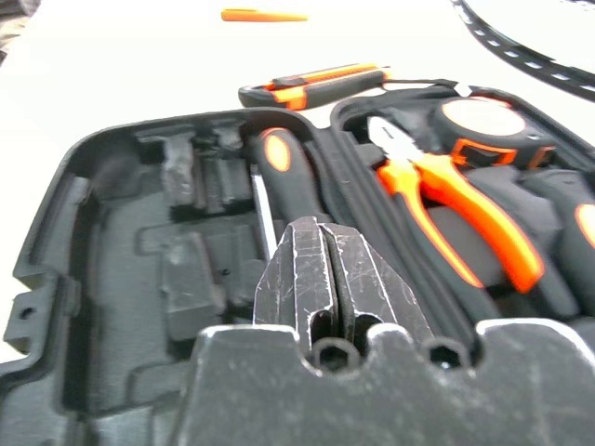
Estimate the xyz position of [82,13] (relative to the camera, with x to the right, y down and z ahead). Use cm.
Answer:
(-24.8, -23.9, 42.5)

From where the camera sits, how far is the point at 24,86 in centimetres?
29.9

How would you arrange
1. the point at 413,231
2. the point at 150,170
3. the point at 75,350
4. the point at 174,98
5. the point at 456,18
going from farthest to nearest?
the point at 456,18
the point at 174,98
the point at 150,170
the point at 413,231
the point at 75,350

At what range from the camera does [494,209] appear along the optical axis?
173 mm

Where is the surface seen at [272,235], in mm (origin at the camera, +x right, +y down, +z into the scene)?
(-10, 8, 167)

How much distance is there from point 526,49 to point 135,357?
0.41 meters

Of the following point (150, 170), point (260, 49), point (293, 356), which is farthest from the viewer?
point (260, 49)

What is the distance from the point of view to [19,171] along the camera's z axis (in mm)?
225

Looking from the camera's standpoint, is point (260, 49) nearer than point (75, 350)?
No

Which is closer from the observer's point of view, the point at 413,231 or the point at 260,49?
the point at 413,231

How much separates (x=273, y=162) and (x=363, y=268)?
13.0cm

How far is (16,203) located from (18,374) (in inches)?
5.03

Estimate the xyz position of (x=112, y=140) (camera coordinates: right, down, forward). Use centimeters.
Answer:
(-10.3, -4.4, 20.7)

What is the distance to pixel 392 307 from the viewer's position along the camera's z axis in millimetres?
64

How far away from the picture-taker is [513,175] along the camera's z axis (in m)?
0.20

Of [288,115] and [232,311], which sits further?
[288,115]

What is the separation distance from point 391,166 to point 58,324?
0.540 ft

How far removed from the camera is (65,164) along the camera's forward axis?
186 millimetres

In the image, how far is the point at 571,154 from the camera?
0.692ft

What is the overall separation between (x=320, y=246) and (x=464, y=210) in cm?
13.0

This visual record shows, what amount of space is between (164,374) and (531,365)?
0.401ft

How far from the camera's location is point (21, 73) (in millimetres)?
315

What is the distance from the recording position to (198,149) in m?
0.21
